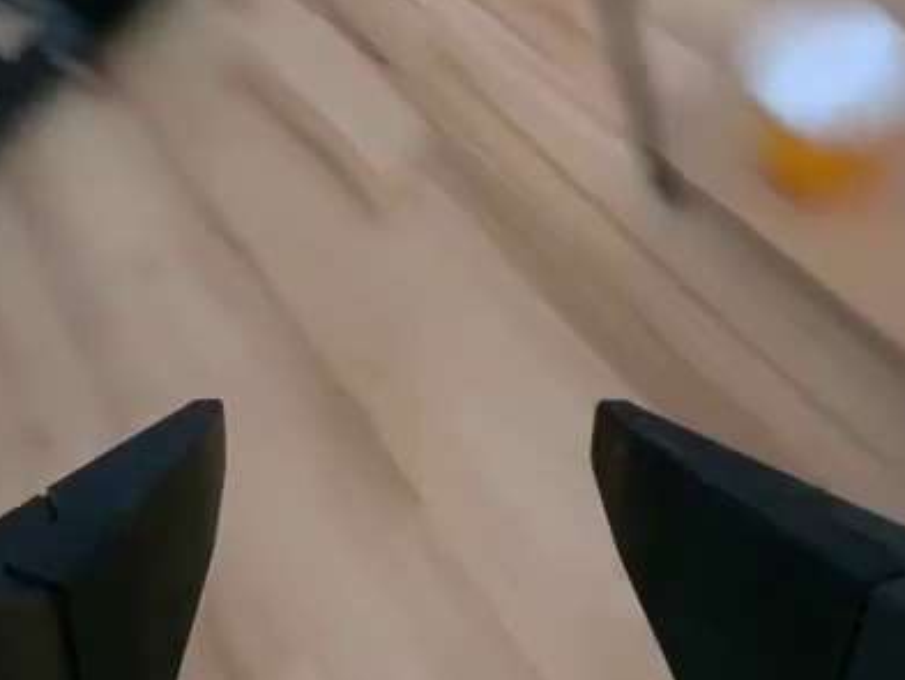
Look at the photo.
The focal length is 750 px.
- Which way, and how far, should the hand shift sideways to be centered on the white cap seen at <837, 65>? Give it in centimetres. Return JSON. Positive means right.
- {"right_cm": 14.5}
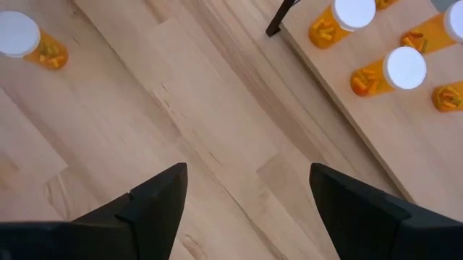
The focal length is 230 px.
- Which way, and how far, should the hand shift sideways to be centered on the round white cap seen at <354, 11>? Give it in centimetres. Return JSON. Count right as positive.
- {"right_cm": 11.7}
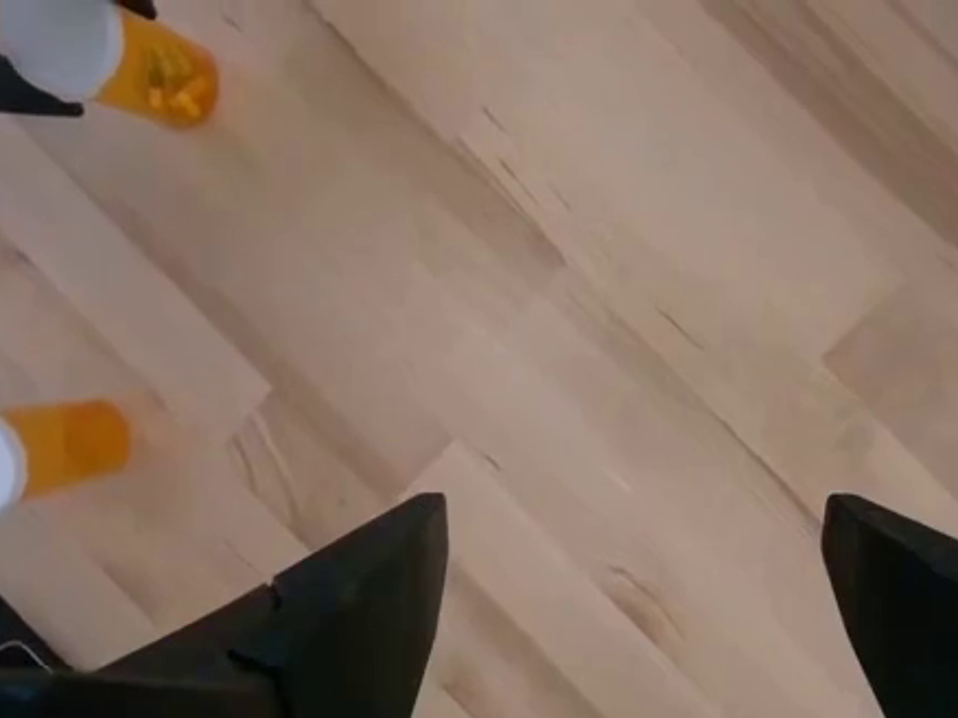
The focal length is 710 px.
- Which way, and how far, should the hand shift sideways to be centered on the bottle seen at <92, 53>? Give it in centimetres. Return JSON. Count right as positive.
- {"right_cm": -18.9}
